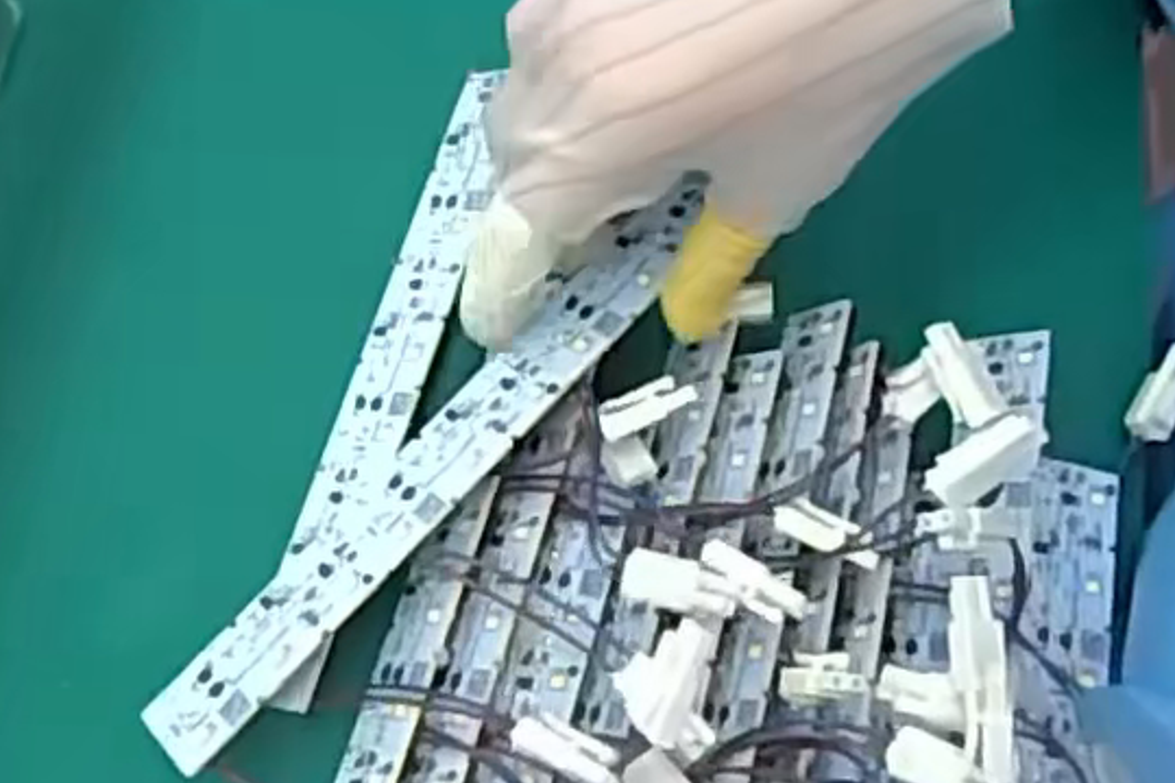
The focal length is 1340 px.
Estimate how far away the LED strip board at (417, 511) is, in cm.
33.2
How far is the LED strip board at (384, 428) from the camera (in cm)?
35.8
